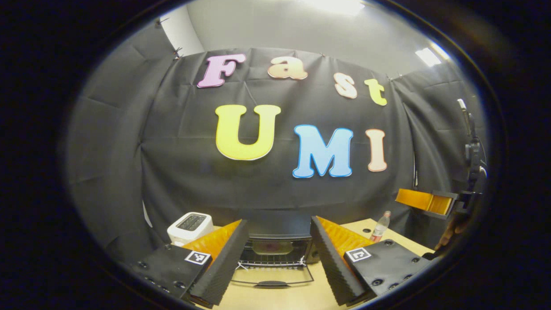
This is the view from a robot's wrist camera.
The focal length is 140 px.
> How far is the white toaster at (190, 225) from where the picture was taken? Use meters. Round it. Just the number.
0.43
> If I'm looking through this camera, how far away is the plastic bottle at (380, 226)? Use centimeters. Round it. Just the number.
43
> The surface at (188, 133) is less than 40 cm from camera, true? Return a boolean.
False
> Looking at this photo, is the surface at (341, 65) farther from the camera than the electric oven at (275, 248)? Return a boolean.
True
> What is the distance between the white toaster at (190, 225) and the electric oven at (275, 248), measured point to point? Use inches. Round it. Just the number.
14
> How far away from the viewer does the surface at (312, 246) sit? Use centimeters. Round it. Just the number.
39
